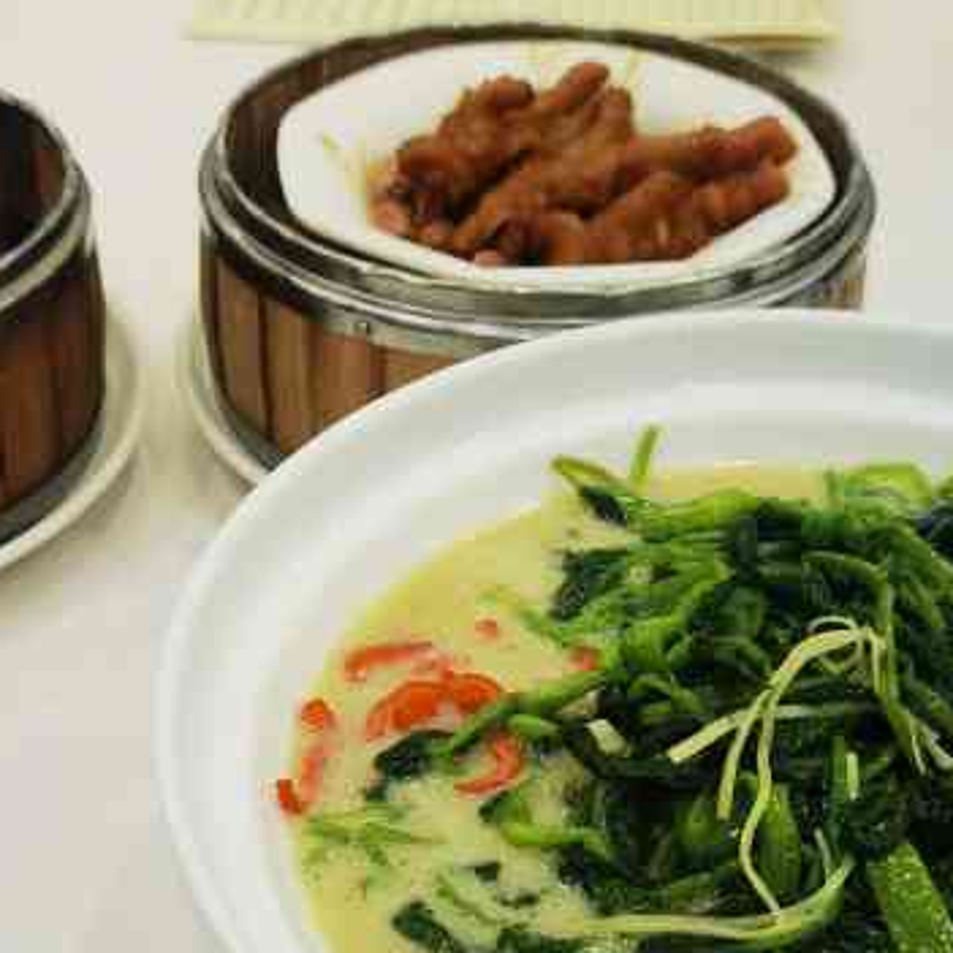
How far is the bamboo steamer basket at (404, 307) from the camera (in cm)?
53.5
